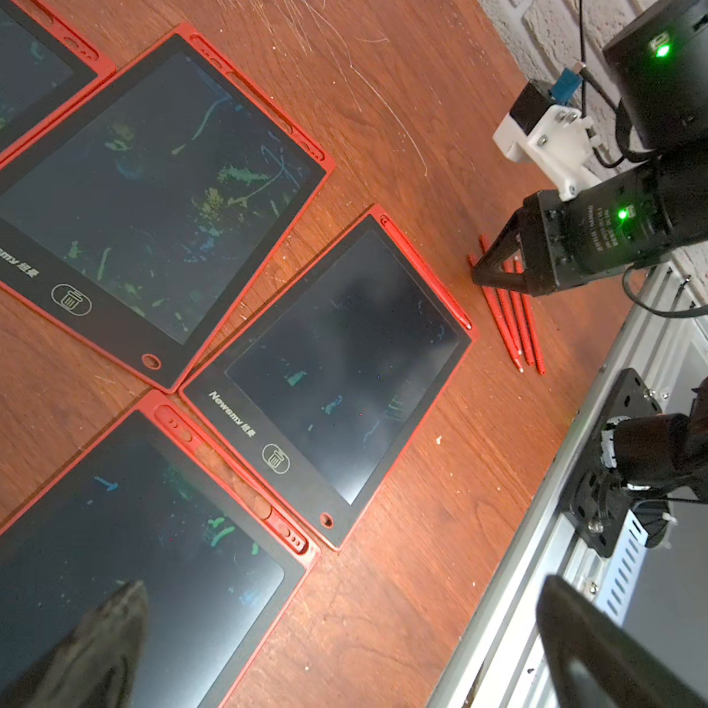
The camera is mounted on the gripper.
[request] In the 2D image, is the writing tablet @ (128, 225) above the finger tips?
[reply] Yes
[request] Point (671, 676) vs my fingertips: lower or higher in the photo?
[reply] Lower
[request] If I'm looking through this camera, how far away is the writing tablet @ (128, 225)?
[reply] Around 246 millimeters
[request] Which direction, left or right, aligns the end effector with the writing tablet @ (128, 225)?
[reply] Left
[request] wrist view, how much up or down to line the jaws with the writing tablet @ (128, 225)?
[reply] 49 millimeters up
